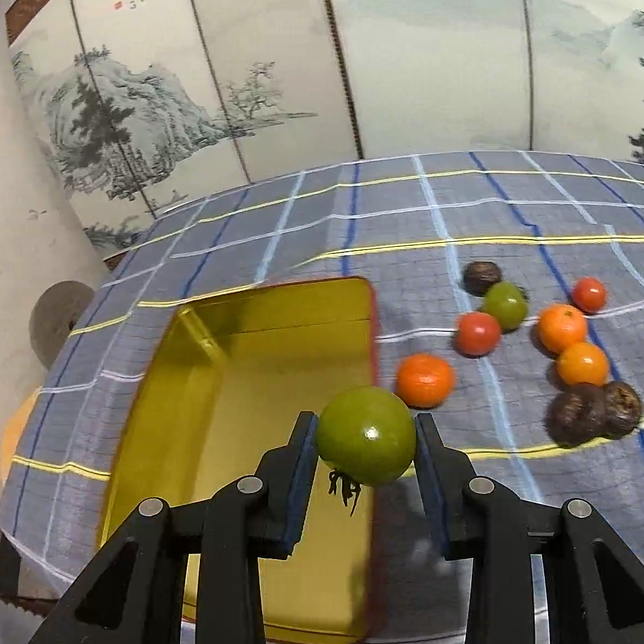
For the gold-lined red tin at (x=275, y=358) versus the painted folding screen in the camera frame, the vertical direction is down.
If the red tomato at (x=588, y=295) were picked up and set down at the painted folding screen, it would have traveled across the image to the left.
Sliding the painted folding screen over to the green tomato at (x=365, y=435) would move it in the image in this vertical direction: down.
If the red tomato at (x=588, y=295) were picked up and set down at the gold-lined red tin at (x=275, y=358), it would have traveled across the image to the left.
The way the green tomato at (x=365, y=435) must go, vertically in the frame, to land at the red tomato at (x=588, y=295) is up.
